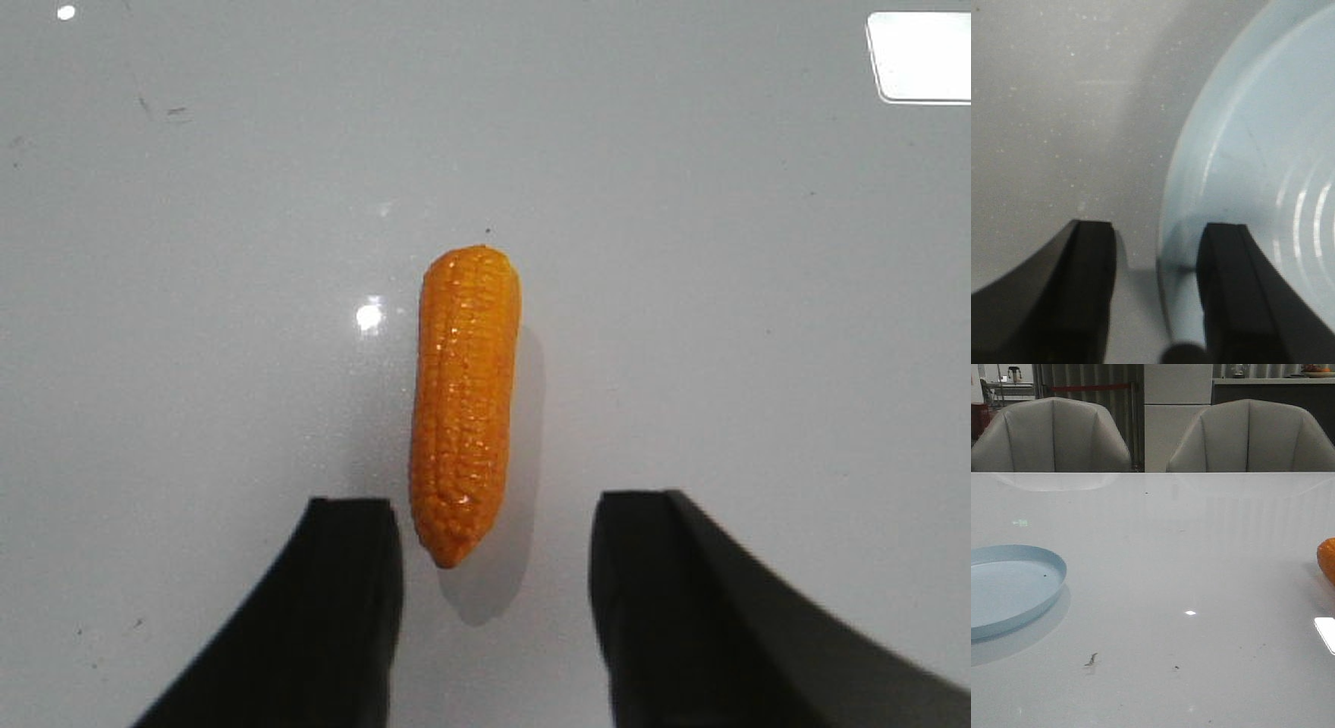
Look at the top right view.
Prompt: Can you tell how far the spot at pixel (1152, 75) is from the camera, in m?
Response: Somewhere near 0.123 m.

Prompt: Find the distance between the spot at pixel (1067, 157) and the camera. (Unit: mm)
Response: Estimated at 128 mm.

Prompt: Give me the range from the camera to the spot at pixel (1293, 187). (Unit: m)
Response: Depth: 0.123 m.

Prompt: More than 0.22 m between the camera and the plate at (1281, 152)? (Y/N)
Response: N.

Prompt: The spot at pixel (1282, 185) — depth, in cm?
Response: It's 12.3 cm away.

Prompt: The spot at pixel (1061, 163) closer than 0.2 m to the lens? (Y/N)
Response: Y.

